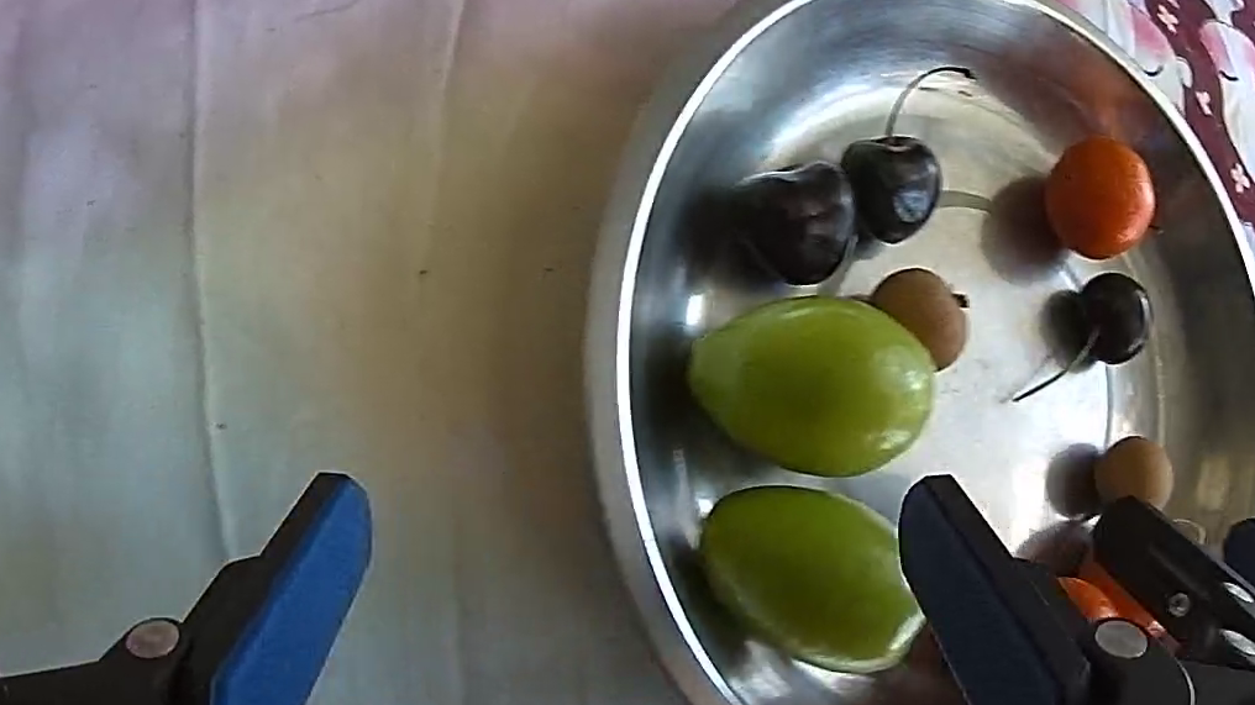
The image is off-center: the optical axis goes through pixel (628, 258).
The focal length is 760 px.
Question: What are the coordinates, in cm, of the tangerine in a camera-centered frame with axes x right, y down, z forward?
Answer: (13.6, -2.7, 18.9)

